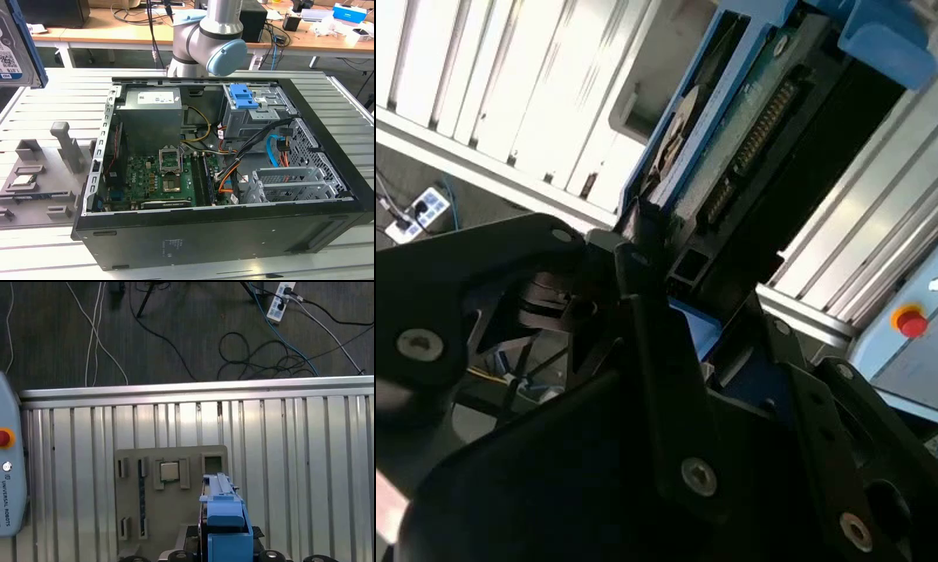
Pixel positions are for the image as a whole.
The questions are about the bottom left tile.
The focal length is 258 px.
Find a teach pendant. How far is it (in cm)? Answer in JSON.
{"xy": [10, 475], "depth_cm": 44.4}
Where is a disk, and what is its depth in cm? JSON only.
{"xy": [228, 537], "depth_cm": 12.1}
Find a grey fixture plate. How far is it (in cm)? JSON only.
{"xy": [171, 495], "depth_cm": 47.1}
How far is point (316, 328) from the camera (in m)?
1.33
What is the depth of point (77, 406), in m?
0.48
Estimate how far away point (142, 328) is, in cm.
132.8
